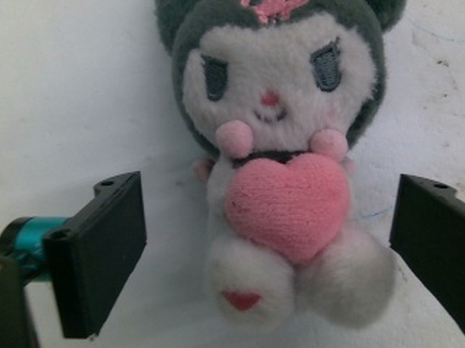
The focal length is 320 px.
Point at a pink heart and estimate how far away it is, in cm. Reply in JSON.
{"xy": [286, 203], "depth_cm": 6.9}
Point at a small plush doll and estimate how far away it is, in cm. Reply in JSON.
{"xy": [278, 60], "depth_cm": 7.7}
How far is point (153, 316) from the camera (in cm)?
11.8
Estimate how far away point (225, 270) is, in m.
0.07
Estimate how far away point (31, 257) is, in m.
0.07
